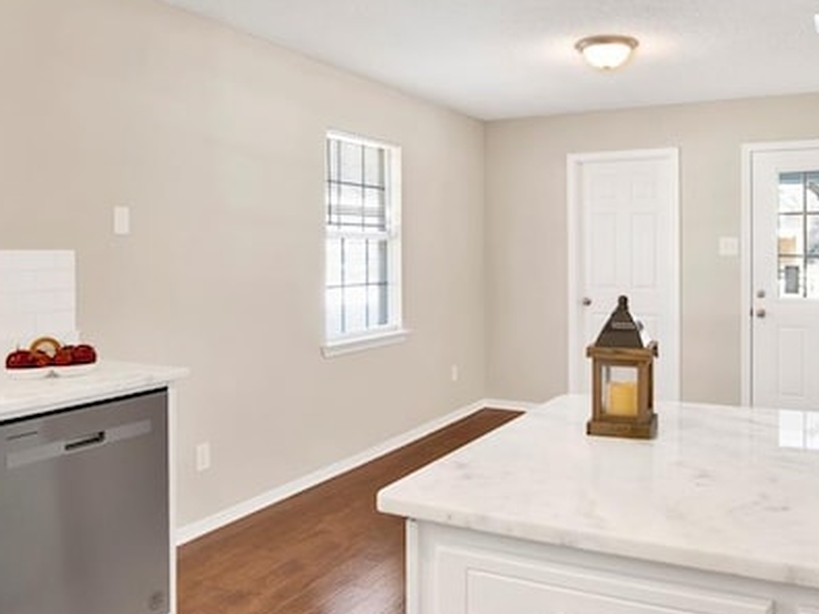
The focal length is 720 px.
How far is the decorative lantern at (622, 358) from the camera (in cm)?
155.8
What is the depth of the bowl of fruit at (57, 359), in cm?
240.0
